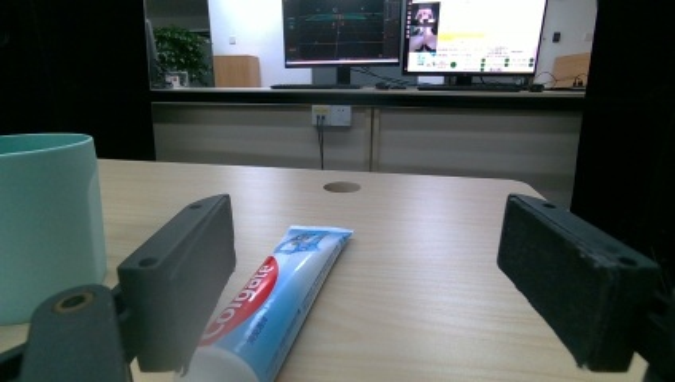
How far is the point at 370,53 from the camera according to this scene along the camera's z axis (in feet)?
5.73

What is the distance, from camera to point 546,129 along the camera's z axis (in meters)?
1.39

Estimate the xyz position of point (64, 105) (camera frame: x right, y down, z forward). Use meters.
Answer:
(-0.955, -0.297, 1.203)

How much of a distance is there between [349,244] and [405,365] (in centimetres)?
13.6

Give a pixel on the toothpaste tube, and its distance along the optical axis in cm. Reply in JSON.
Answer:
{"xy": [274, 293], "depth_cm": 17.8}

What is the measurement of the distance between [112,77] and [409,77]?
4.473 feet

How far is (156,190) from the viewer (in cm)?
44.4

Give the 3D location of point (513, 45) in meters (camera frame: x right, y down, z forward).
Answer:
(0.787, -0.648, 1.533)

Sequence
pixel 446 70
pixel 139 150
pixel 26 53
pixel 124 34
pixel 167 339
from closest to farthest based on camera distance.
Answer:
pixel 167 339 → pixel 26 53 → pixel 124 34 → pixel 139 150 → pixel 446 70

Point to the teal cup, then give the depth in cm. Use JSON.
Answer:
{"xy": [43, 222], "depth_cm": 19.2}

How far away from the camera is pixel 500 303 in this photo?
0.719 ft

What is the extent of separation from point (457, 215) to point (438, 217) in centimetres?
2.3

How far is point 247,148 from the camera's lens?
1.62 metres

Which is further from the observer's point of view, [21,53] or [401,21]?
[401,21]

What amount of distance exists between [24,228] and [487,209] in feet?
1.28

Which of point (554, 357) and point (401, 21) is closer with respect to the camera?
point (554, 357)

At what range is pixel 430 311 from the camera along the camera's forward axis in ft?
0.70

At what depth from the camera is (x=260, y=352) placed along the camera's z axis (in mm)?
143

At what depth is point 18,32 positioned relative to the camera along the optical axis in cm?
110.8
